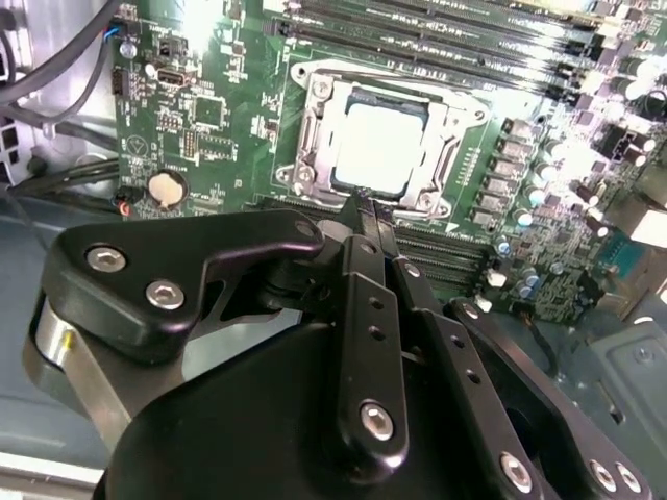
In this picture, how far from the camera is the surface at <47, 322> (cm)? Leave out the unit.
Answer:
7.5
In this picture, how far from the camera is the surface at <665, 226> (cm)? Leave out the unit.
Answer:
20.6
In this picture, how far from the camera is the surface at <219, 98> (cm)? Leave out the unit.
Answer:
21.7
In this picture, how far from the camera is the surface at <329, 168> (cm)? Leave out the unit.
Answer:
22.5
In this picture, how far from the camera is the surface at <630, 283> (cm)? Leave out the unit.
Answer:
23.6
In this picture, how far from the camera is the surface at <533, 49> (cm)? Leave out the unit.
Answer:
19.3
